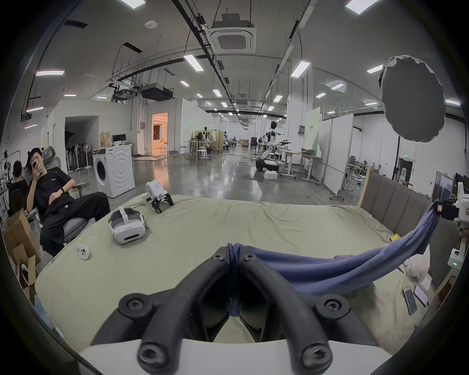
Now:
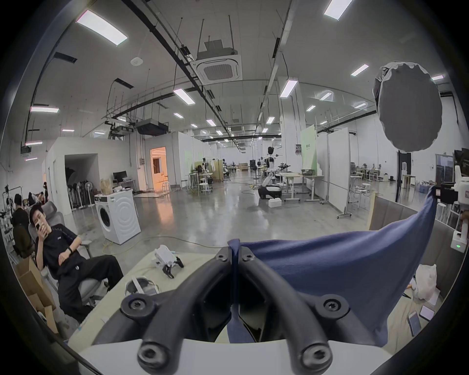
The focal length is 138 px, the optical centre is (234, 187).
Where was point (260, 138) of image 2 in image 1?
[265, 116]
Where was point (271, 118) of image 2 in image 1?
[279, 96]
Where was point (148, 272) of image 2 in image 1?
[137, 207]
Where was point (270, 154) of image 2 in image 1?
[272, 128]
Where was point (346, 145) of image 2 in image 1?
[348, 130]
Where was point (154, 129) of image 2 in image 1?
[158, 94]
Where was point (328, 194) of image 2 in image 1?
[324, 176]
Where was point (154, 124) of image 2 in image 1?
[159, 89]
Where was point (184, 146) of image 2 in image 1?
[187, 114]
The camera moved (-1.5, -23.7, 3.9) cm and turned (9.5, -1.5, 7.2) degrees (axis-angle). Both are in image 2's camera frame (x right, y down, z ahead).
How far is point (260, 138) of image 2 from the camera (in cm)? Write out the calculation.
In image 1: (265, 116)
Lens distortion: too large to triangulate
Estimated depth ≈ 665.5 cm
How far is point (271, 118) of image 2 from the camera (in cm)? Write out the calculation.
In image 1: (279, 96)
Lens distortion: too large to triangulate
Estimated depth ≈ 617.3 cm
